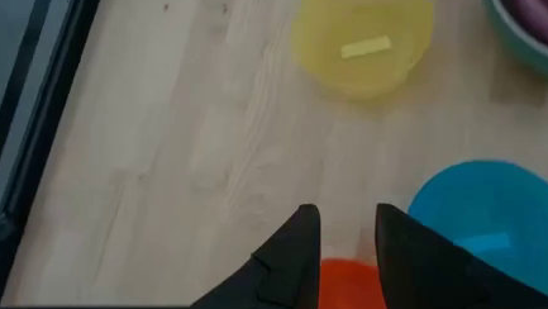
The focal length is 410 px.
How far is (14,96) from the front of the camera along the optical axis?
1.50m

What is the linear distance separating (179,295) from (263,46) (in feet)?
0.82

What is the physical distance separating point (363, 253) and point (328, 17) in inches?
8.64

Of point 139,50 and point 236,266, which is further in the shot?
point 139,50

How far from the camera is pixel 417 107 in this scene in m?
0.35

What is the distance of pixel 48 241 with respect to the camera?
44.3cm

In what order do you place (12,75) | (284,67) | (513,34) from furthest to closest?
1. (12,75)
2. (284,67)
3. (513,34)

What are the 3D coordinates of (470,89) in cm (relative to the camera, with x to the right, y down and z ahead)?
(17.1, -5.7, 34.1)

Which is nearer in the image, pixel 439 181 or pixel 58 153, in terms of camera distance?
pixel 439 181

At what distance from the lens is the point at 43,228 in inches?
17.64

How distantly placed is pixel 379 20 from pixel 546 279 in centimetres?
25.7

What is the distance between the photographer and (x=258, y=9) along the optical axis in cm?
42.3

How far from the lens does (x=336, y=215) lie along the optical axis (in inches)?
14.00

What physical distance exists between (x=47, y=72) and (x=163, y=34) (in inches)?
5.25

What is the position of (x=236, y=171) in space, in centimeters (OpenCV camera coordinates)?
(-3.5, 1.6, 39.4)

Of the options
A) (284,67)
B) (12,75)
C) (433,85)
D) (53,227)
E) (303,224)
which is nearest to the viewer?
(303,224)

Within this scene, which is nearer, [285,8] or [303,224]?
[303,224]

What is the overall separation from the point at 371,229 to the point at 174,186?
194 millimetres

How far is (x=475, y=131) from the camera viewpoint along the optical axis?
33.3cm

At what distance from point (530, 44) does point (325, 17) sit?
182mm

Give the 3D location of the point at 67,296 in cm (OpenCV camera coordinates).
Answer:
(-20.2, 14.0, 42.2)

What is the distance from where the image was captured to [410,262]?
7.7 centimetres

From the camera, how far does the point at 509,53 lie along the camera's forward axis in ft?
1.10
